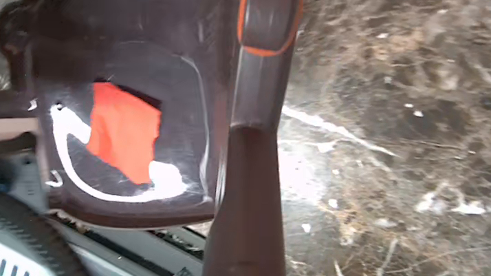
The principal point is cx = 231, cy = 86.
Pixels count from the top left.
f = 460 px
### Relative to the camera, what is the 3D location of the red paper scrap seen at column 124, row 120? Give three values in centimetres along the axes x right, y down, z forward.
[-6.6, 0.5, 28.5]

